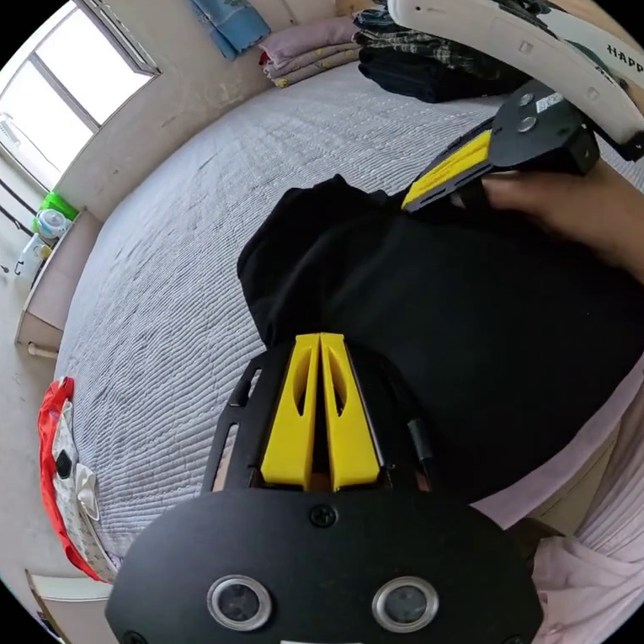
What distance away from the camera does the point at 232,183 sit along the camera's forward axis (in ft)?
1.637

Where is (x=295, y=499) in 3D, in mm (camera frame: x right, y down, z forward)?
(-7, 43, 47)

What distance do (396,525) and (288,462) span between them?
0.117 feet

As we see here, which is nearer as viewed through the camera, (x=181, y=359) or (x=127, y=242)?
(x=181, y=359)

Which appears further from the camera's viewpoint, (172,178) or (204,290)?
(172,178)

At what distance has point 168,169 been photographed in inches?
41.42

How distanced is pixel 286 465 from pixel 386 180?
1.158 feet

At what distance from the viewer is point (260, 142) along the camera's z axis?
588 millimetres

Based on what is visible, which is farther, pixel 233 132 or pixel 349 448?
pixel 233 132

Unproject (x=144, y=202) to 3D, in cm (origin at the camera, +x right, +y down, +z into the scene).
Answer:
(-92.1, -62.4, 93.5)

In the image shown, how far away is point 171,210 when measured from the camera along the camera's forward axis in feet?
2.032

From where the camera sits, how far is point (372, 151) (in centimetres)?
34.9

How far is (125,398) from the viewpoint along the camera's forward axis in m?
0.314

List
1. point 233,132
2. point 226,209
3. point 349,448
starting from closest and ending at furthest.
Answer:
point 349,448 → point 226,209 → point 233,132

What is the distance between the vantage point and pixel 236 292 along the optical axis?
30.0 cm

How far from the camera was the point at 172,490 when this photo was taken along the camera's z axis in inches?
8.38

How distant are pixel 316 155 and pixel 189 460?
548mm

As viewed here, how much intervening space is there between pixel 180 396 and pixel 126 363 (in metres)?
0.216

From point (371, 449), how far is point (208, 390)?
237 millimetres

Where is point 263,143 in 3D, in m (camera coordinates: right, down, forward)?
(-0.173, -0.525, 0.573)

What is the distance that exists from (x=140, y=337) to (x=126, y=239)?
717 millimetres

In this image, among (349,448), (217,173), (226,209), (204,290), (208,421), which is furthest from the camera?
(217,173)

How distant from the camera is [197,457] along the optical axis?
0.218 m
